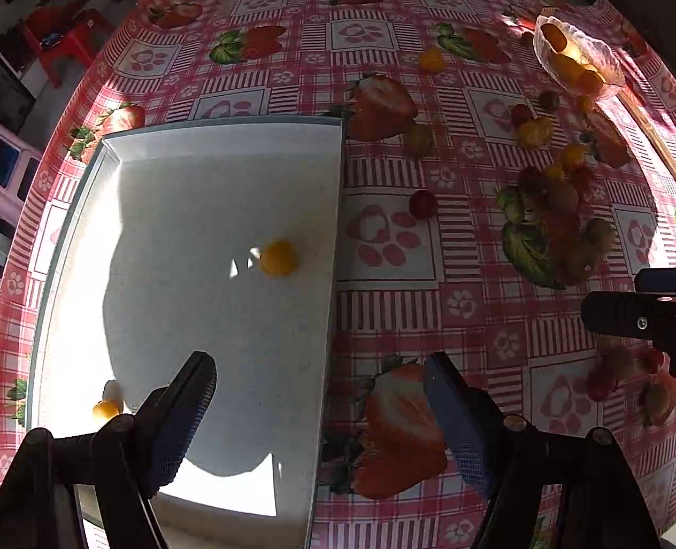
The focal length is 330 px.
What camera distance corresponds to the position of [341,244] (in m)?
0.21

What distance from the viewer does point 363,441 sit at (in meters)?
0.17

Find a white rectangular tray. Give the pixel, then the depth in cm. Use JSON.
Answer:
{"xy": [166, 155], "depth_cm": 24.0}

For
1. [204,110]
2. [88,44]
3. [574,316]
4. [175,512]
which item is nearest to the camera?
[175,512]

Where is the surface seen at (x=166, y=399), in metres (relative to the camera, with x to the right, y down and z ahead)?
(-0.048, 0.036, 0.080)

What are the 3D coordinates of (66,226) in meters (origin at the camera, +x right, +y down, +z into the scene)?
(-0.208, -0.036, 0.189)

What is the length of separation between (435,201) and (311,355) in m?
0.13

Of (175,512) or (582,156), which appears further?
(582,156)

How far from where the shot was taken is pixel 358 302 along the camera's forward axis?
0.658ft

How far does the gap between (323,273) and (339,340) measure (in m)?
0.04

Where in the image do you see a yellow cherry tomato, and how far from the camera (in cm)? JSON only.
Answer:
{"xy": [278, 257], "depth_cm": 19.4}

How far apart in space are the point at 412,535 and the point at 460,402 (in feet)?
0.47

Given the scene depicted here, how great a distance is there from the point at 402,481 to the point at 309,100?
29.4cm

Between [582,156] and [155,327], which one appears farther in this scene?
[582,156]

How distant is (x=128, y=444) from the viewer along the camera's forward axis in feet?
0.20

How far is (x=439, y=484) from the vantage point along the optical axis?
0.540 ft

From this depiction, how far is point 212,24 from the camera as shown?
317 mm

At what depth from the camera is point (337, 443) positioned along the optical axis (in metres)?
0.17

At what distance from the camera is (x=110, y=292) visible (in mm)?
202
